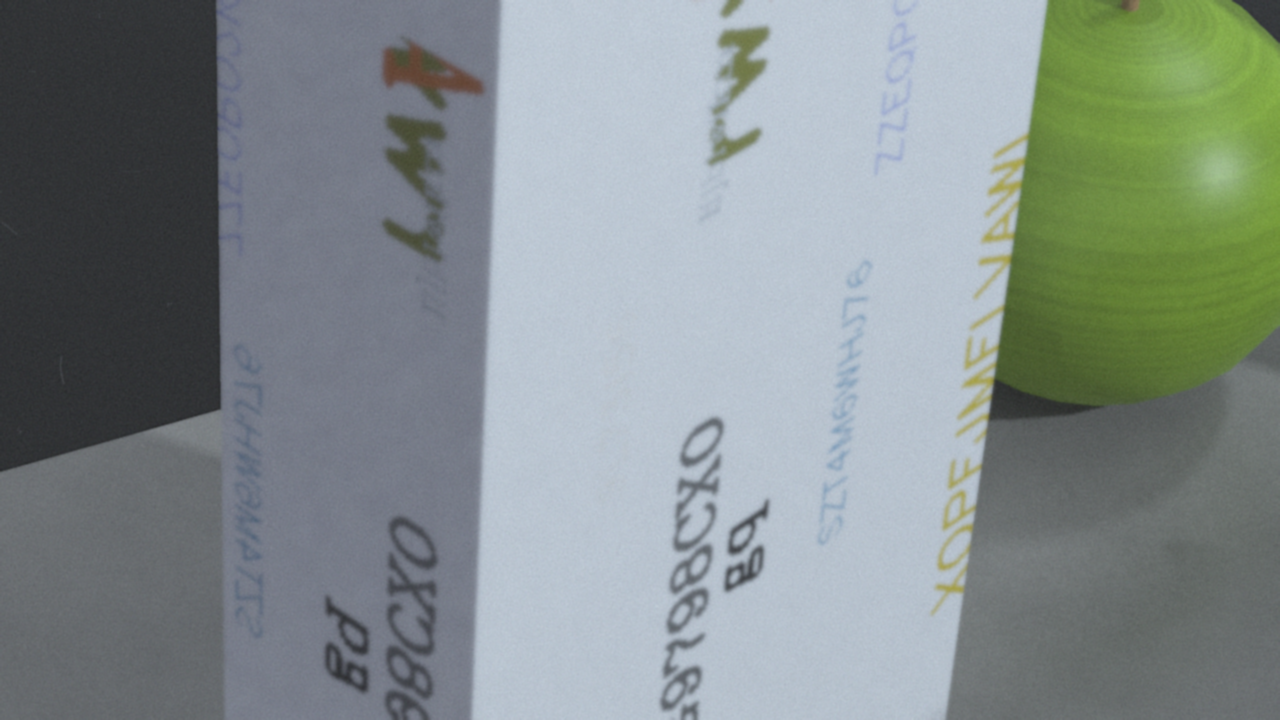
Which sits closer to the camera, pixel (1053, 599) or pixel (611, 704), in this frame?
Pixel (611, 704).
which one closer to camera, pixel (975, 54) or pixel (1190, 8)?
Pixel (975, 54).
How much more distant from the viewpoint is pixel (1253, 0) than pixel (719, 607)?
About 58.1 in.
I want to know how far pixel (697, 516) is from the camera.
About 16.8 in.
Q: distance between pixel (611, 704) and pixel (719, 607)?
About 0.7 in.
